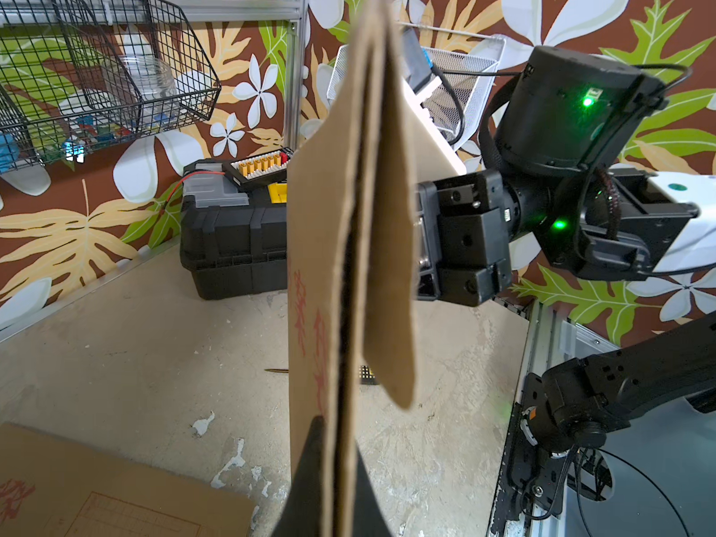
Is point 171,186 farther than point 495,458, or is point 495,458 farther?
point 171,186

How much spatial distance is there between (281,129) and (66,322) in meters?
0.635

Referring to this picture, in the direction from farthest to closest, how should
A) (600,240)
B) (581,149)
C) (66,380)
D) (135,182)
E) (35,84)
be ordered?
(135,182)
(66,380)
(35,84)
(600,240)
(581,149)

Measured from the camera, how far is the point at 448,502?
42.0cm

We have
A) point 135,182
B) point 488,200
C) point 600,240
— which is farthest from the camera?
point 135,182

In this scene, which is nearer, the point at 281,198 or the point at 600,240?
the point at 600,240

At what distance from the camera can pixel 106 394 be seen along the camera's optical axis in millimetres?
405

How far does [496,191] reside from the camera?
16.6 centimetres

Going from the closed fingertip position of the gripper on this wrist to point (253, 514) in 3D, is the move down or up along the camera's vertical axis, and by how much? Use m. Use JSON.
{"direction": "down", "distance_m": 0.230}

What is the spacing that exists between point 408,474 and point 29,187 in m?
0.672

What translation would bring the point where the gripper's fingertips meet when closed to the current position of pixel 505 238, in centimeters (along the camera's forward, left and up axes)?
(7.6, -8.8, 6.5)

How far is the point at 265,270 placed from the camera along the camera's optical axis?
532 mm

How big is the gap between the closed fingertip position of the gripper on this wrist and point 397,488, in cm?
39.8

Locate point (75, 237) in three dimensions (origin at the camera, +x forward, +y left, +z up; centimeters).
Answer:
(48.4, 49.4, 5.0)

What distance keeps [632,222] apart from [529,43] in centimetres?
43.8

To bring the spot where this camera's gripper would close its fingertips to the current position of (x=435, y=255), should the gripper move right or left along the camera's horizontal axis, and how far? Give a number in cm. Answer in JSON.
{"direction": "right", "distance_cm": 5.3}

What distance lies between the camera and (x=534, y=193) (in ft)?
0.729

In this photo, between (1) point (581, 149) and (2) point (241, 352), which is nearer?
(1) point (581, 149)

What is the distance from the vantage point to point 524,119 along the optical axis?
0.644ft

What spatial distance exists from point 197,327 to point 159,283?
128 mm

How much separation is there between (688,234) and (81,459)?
628mm

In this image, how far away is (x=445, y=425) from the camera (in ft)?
1.606

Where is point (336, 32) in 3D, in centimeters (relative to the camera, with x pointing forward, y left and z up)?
(66.2, 5.0, 49.4)

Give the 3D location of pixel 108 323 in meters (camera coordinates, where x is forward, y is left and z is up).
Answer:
(0.474, 0.421, -0.087)

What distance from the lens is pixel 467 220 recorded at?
0.170 metres

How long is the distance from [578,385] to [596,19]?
0.484 metres

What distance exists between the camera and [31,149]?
28.2 centimetres
